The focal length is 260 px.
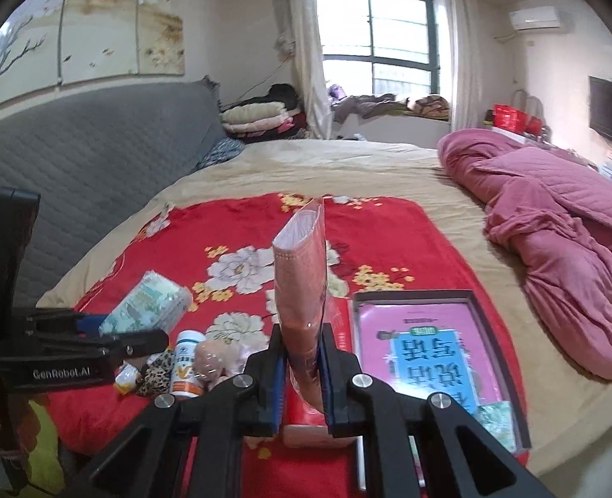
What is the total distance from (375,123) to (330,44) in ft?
4.678

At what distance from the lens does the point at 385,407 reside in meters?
0.058

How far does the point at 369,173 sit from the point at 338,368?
111.6cm

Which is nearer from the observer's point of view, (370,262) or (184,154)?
(370,262)

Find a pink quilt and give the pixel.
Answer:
(557,244)

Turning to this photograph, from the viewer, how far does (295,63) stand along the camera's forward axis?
7.497ft

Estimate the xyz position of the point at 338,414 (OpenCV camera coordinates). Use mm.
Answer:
(9, 46, 60)

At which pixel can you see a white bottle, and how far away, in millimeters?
(187,361), 298 millimeters

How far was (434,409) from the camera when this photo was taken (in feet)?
0.178

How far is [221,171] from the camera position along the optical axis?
120.3cm

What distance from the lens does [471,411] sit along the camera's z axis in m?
0.235

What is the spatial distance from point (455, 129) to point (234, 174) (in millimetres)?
2642

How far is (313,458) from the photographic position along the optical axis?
21.7 centimetres

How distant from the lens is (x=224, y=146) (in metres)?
1.583

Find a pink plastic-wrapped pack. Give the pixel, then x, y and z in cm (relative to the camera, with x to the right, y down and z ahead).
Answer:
(302, 282), at (-0.1, 1.0, 7.8)

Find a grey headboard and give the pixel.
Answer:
(76, 148)

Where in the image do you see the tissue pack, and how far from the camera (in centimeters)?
(147,303), 16.9 centimeters

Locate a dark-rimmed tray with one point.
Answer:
(475, 348)

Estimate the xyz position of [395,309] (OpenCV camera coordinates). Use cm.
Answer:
(15.1, 10.1, 40.7)

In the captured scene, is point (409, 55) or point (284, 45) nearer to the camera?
point (284, 45)

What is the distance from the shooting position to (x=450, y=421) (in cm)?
4.8

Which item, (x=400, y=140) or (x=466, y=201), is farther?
(x=400, y=140)

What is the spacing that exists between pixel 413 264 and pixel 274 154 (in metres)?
1.178
